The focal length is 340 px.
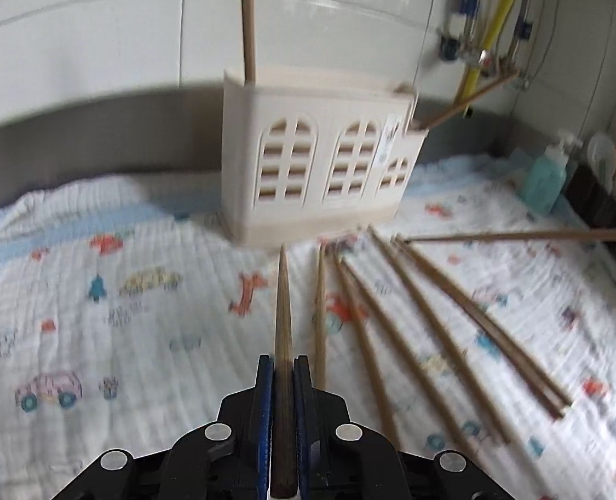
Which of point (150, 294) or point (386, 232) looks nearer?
point (150, 294)

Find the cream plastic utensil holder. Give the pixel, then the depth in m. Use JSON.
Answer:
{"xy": [319, 161], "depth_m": 0.263}

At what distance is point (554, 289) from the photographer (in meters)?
0.332

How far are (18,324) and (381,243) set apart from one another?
32.6cm

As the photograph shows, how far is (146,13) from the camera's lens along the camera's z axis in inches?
9.51

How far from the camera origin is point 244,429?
7.5 cm

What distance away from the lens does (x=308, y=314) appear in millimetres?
245

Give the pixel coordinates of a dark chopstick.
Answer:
[282,309]

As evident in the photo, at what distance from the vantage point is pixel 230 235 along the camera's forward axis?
298 mm

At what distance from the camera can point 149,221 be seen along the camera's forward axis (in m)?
0.295

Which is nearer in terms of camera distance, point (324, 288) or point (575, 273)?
point (324, 288)

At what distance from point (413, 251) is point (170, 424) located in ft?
0.857

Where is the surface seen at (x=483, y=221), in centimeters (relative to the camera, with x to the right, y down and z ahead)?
(23.6, -4.2, 41.1)

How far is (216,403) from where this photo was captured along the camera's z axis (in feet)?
0.585

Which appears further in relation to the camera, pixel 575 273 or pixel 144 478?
pixel 575 273

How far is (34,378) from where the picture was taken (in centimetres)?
15.5

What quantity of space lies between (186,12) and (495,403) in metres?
0.440

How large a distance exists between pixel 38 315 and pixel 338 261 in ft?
0.831

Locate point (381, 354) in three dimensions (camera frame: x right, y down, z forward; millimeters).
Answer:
(53, 73, 227)
